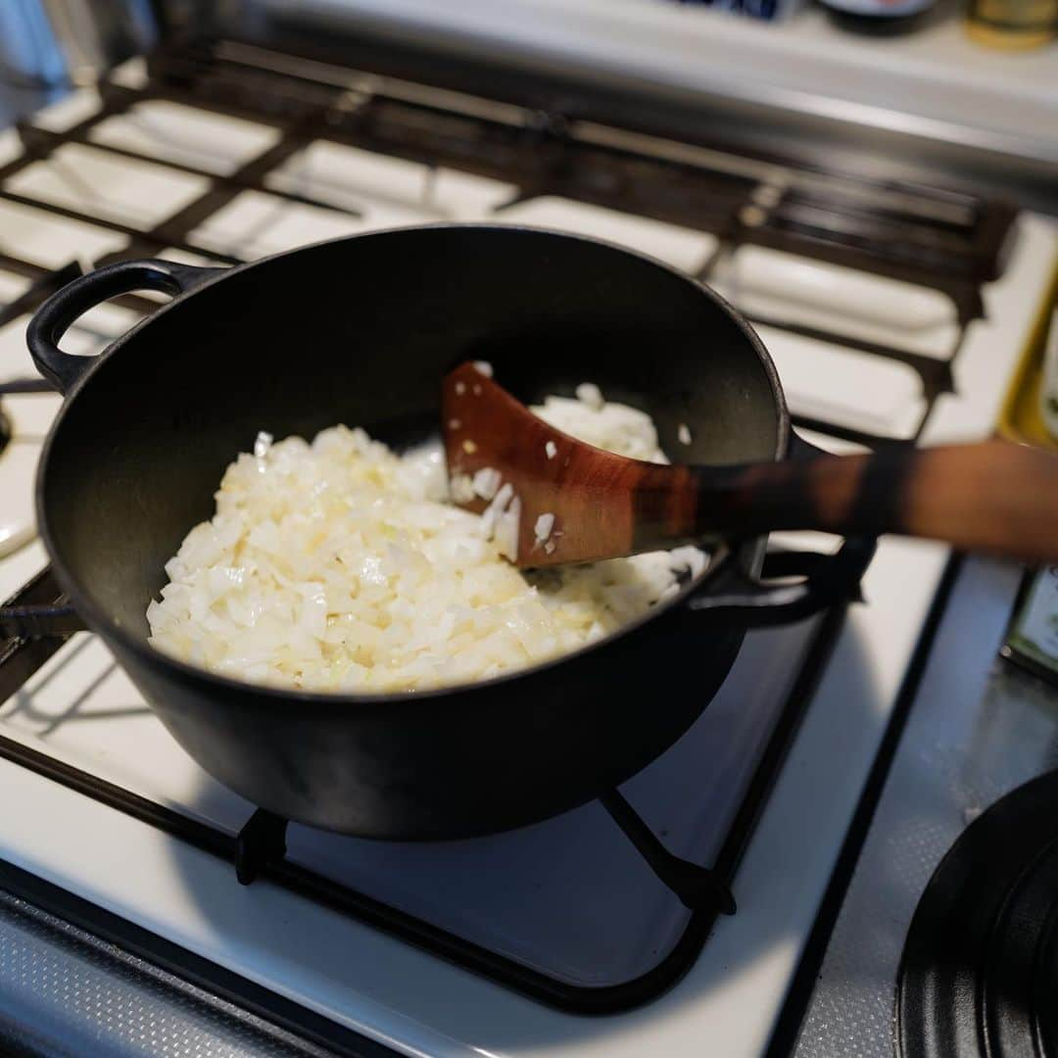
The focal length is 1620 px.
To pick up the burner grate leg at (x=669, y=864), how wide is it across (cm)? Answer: 0.8 cm
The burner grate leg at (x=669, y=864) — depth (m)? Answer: 0.470 m
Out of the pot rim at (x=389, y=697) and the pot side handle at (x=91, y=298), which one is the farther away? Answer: the pot side handle
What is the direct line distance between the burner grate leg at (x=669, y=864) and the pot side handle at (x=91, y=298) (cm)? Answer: 25.3 cm
